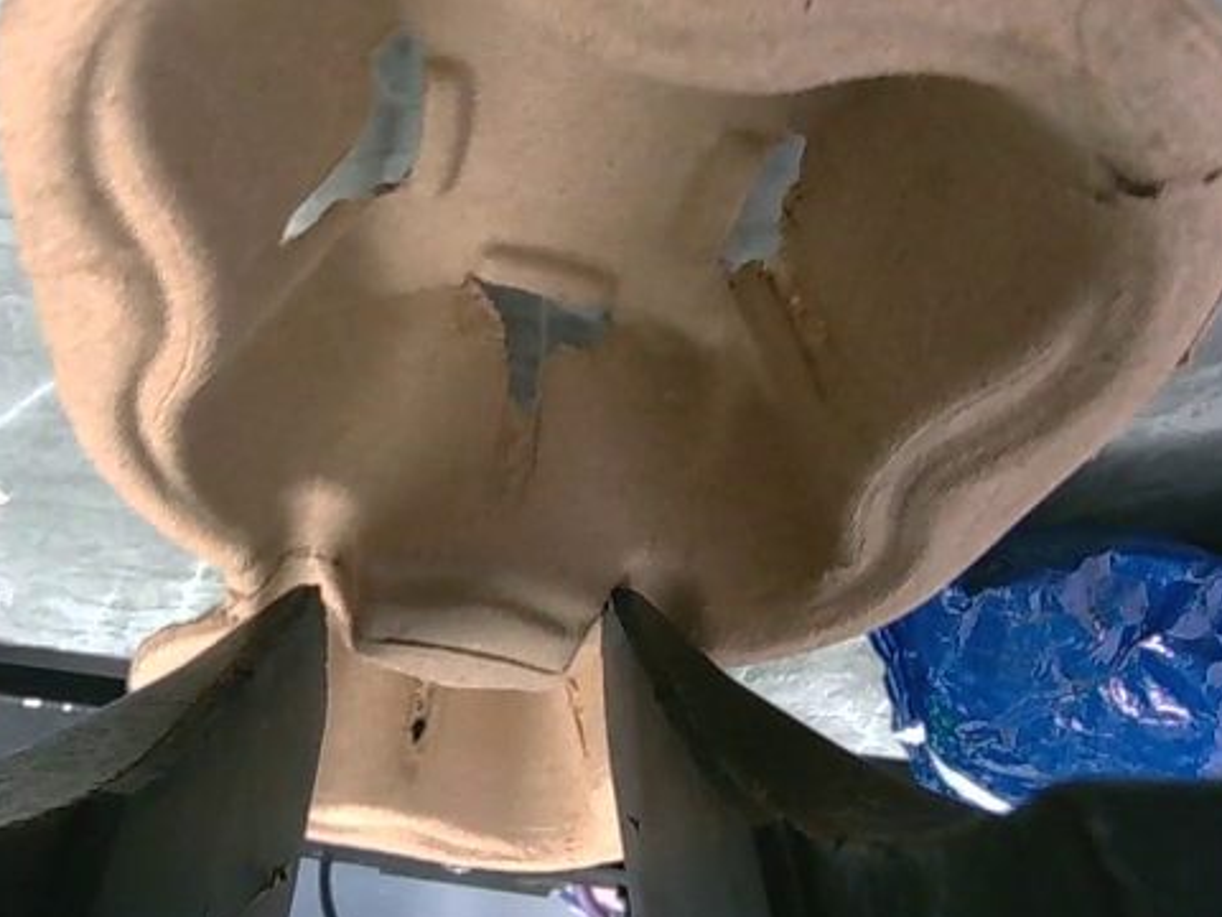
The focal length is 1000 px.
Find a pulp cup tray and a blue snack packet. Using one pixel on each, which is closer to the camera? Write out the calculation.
Pulp cup tray: pixel (533, 205), depth ≈ 13.1 cm
Blue snack packet: pixel (1093, 663), depth ≈ 15.5 cm
Comparison: 13.1 < 15.5
Answer: pulp cup tray
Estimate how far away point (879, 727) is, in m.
0.248
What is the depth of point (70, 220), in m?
0.084
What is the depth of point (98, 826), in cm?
6.6
